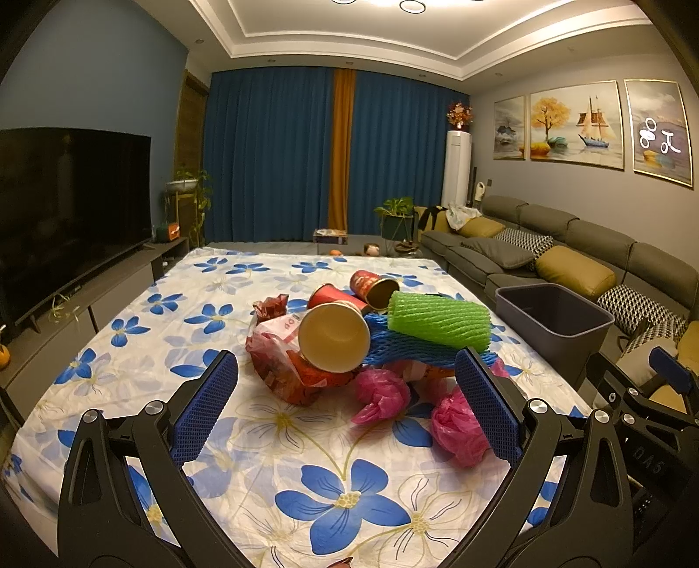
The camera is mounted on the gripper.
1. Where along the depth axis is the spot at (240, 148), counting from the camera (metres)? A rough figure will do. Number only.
2.94
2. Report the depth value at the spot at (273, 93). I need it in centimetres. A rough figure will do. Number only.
273
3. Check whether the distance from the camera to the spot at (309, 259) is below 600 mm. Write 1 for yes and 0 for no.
0
